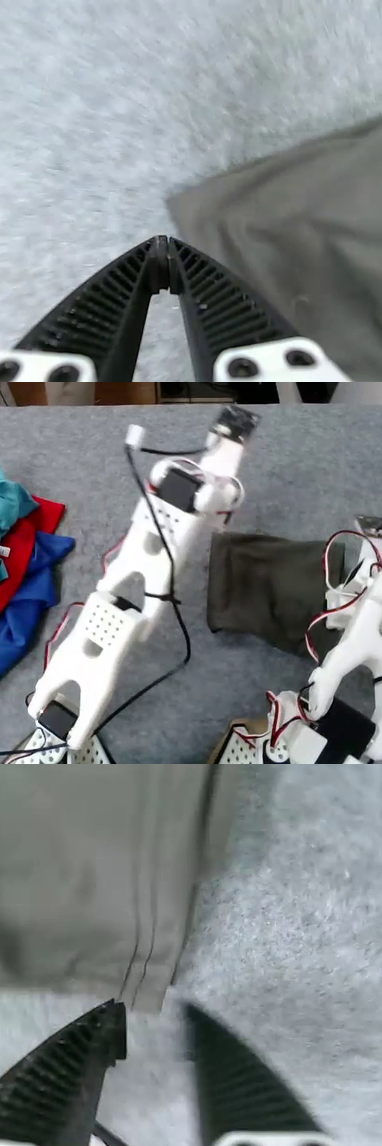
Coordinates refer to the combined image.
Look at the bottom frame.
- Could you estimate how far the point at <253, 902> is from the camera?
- Around 17.2 centimetres
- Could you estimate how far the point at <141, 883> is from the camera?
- Around 15.9 centimetres
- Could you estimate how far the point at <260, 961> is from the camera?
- Around 18.3 centimetres
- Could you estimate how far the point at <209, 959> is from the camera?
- Around 18.2 centimetres
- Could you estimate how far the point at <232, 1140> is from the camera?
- Around 7.9 centimetres
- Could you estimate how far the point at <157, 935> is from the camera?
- Around 16.8 centimetres
